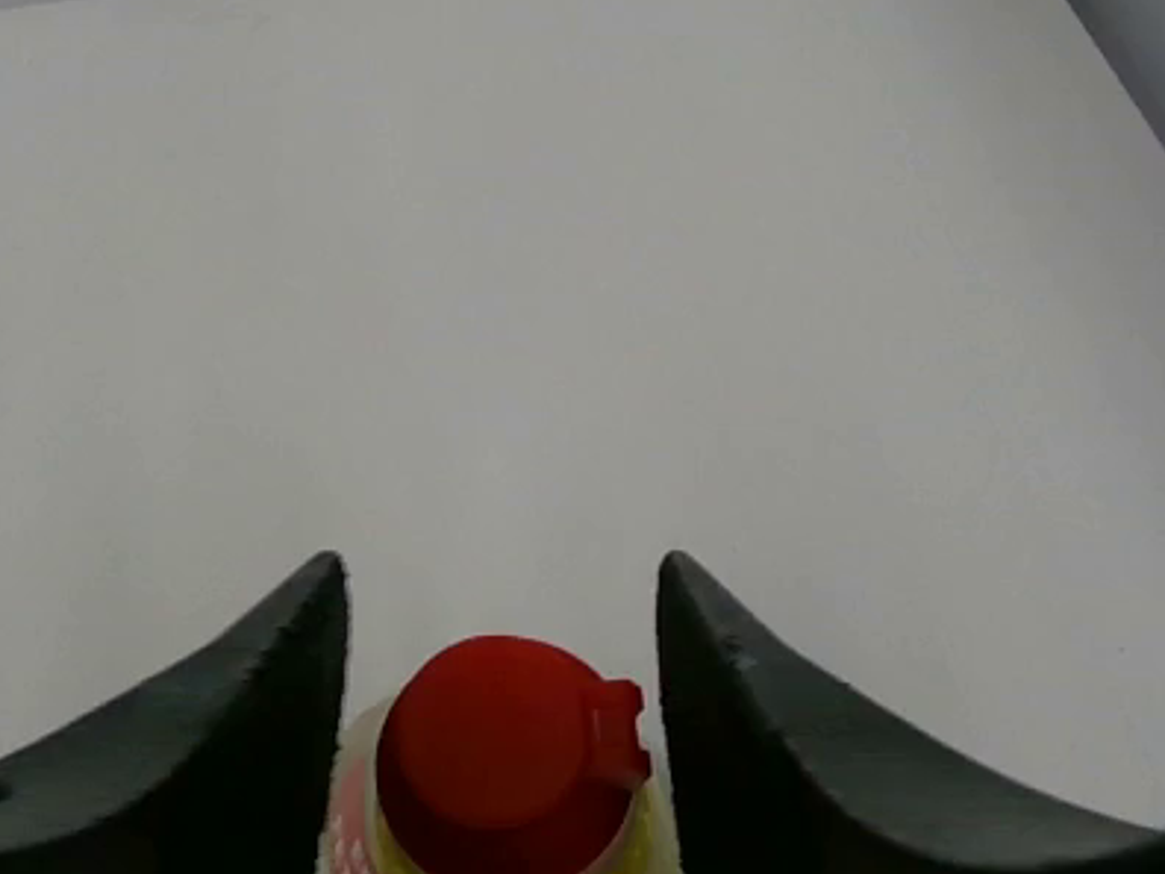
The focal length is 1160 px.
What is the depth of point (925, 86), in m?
0.461
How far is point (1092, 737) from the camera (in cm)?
31.9
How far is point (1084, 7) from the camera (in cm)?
52.7
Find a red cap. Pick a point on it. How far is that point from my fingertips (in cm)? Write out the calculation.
Where the fingertips would meet: pixel (500, 578), depth ~ 14.9 cm
Red cap: pixel (513, 763), depth ~ 11.7 cm
Ahead = object depth - fingertip depth = 11.7 - 14.9 = -3.2 cm
Right of the fingertips ~ 0.2 cm
Down from the fingertips ~ 1.4 cm
Straight-line distance = sqrt(ahead**2 + right**2 + down**2) = sqrt((-3.2)**2 + 0.2**2 + 1.4**2) = 3.5 cm
